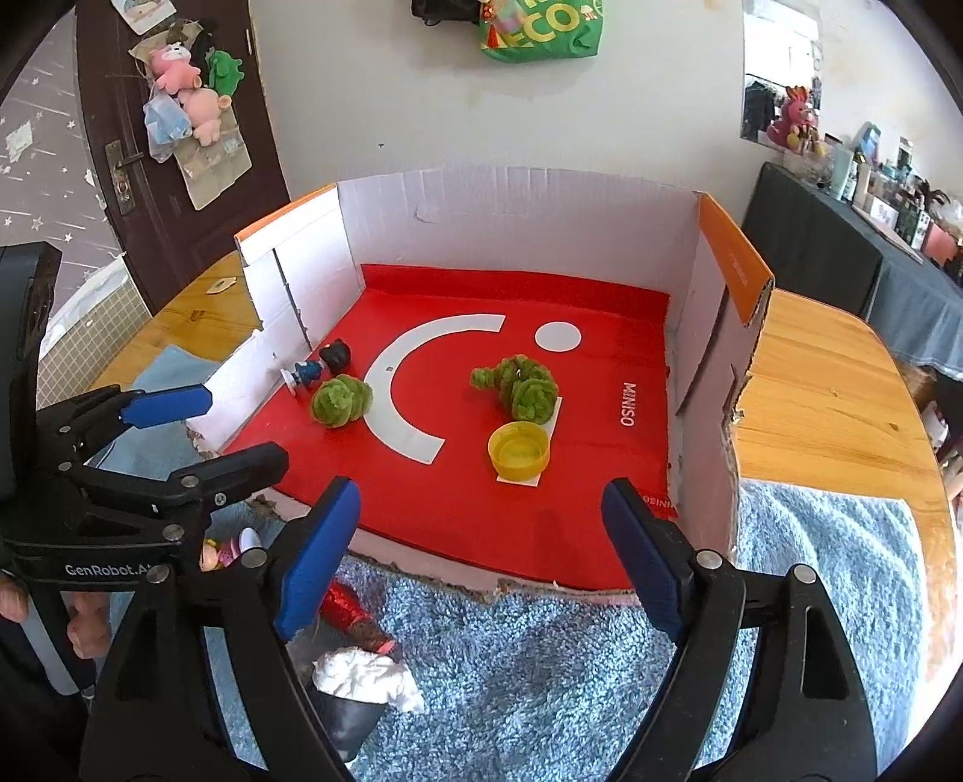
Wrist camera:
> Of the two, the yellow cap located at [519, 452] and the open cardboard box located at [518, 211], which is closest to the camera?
the yellow cap
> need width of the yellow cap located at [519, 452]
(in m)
about 0.031 m
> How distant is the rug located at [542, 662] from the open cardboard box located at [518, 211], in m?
about 0.264 m
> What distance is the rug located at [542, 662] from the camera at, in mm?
about 118 mm
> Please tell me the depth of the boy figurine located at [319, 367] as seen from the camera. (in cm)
about 24.1 cm
